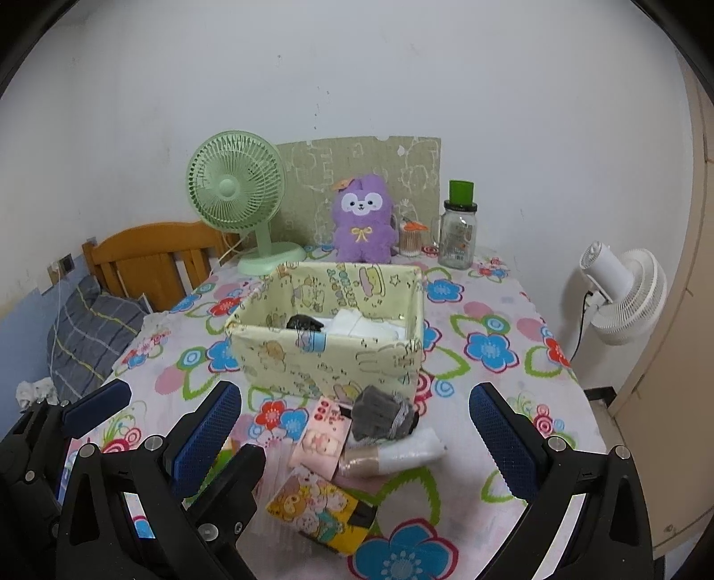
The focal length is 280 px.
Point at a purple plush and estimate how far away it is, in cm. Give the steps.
Position in the image: (365, 236)
Opposite edges: (333, 219), (391, 218)
Size in the image = sqrt((391 - 333)^2 + (219 - 218)^2) = 58 px
Actual size ≈ 12.7 cm
Depth = focal length * actual size / size in the image = 280 * 12.7 / 58 = 61.3 cm
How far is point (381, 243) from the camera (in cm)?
56.8
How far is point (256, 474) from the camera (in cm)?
8.9
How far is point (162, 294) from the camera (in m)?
0.872
